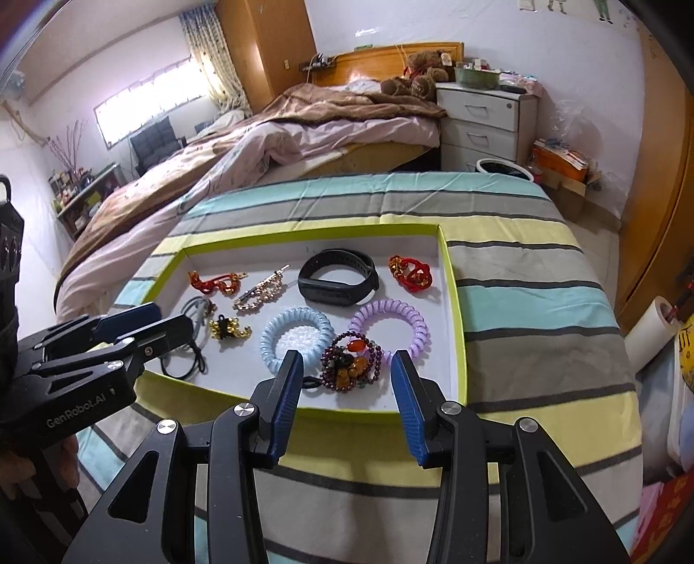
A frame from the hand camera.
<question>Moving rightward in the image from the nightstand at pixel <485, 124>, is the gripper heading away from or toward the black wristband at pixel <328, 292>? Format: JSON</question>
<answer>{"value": "away from"}</answer>
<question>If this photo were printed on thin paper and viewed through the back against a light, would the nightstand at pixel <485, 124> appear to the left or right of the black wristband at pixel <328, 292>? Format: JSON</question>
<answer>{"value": "left"}</answer>
